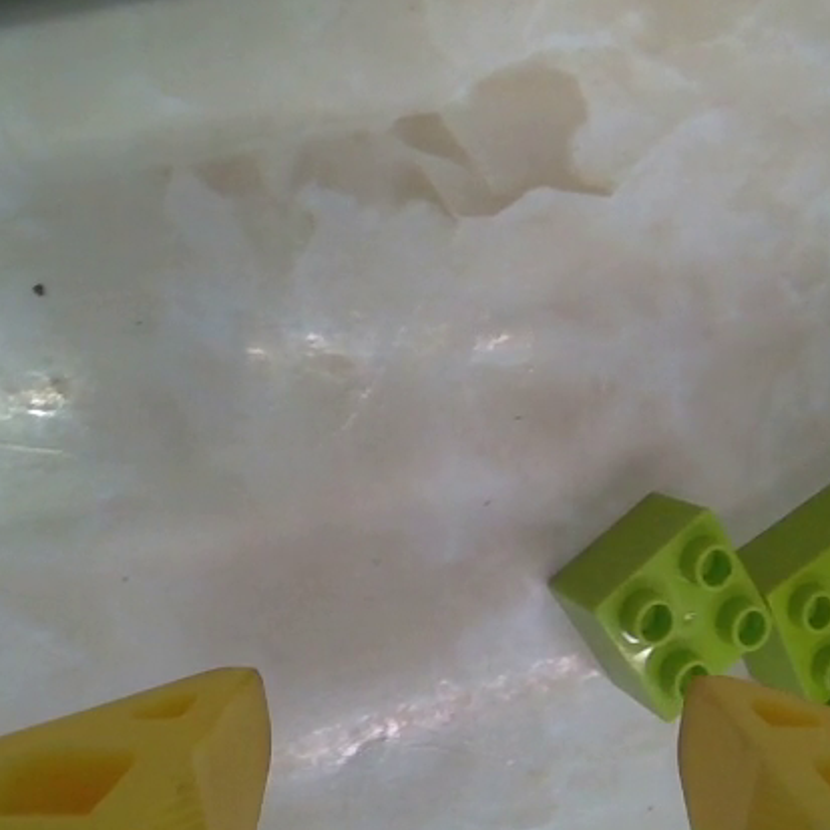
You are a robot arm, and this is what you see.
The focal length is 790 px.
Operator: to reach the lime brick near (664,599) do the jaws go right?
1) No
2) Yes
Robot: 2
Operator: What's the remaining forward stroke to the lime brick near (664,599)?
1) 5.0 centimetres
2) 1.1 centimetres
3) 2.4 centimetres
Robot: 1
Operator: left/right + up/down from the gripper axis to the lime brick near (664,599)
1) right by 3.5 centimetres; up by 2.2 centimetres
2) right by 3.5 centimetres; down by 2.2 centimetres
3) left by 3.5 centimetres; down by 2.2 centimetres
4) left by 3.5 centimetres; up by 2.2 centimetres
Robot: 2
